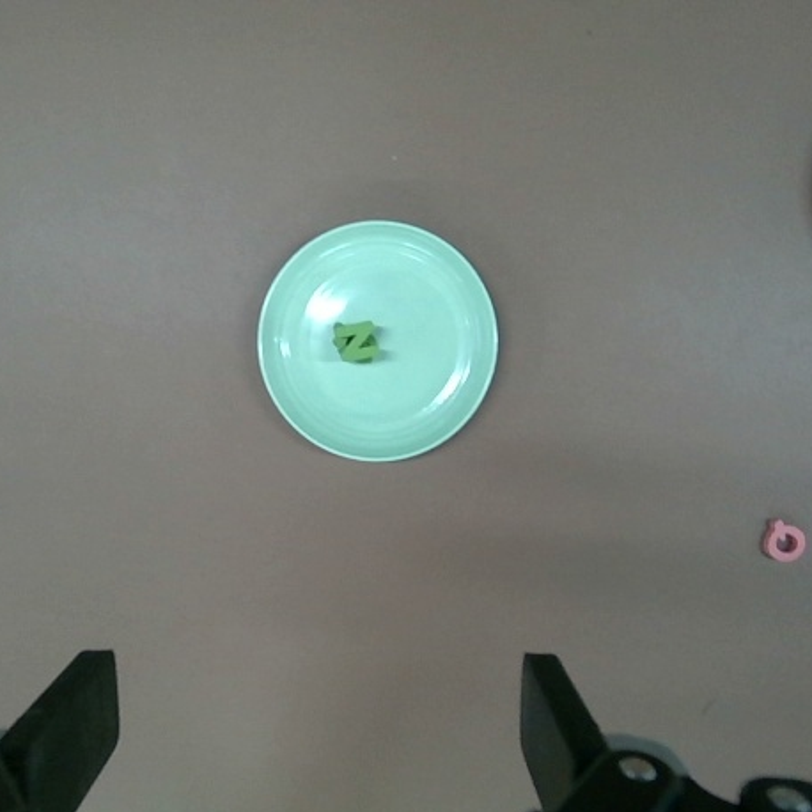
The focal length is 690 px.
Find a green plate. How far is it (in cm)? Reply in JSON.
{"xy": [394, 275], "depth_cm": 58.8}
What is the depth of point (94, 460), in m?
0.620
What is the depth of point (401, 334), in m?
0.595
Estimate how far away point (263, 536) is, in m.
0.624
